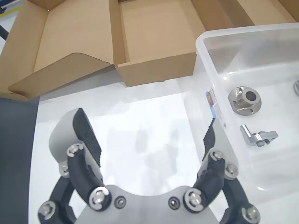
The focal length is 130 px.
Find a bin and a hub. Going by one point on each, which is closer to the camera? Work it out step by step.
Bin: pixel (205, 50), depth: about 16.8 cm
Hub: pixel (245, 101), depth: about 21.7 cm
Depths: 16.8 < 21.7
Closer: bin
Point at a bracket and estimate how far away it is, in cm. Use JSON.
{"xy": [258, 138], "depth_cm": 19.5}
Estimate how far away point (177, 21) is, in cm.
30.7
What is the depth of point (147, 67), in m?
0.224
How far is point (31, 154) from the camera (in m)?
0.252
